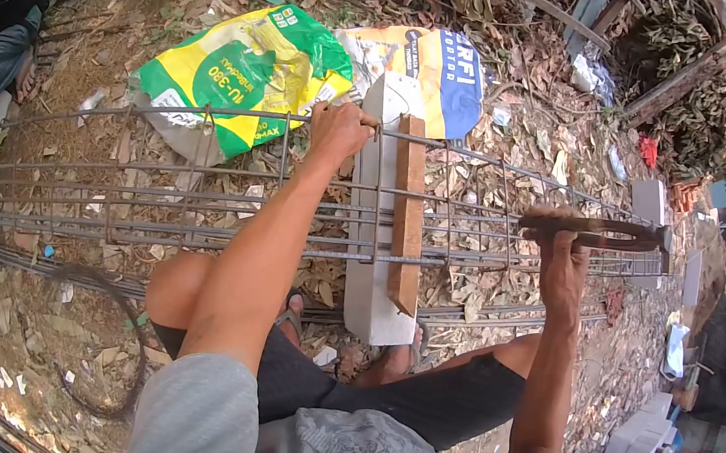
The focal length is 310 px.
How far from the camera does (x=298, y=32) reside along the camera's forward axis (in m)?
0.673

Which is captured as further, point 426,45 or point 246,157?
point 426,45

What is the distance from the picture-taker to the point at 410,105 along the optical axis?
0.619m

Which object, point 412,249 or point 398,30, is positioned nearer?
point 412,249

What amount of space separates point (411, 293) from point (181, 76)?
713 millimetres

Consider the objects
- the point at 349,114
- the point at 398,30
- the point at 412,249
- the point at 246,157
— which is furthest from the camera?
the point at 398,30

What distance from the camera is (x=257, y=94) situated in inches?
25.29

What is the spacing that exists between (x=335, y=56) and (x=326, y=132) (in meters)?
0.392

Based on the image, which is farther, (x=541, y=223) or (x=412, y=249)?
(x=412, y=249)

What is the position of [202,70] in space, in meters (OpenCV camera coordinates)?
(-0.389, -0.389, 0.600)

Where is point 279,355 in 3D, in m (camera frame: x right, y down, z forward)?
(-0.121, 0.186, 0.401)

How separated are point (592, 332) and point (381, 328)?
3.611ft

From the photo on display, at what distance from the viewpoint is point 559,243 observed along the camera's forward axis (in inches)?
11.93

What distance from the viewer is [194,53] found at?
578 millimetres

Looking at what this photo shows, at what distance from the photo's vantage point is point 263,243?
1.040 ft

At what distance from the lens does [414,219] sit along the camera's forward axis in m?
0.538

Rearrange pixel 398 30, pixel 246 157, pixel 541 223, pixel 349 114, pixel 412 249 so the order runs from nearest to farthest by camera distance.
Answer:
pixel 541 223, pixel 349 114, pixel 412 249, pixel 246 157, pixel 398 30

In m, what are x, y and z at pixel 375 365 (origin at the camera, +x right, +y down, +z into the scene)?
(0.033, 0.351, 0.716)

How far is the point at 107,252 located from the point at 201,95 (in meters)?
0.449

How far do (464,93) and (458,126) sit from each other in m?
0.116

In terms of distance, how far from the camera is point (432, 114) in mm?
826

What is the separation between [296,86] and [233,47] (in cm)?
19.9

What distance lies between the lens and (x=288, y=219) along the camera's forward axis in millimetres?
345
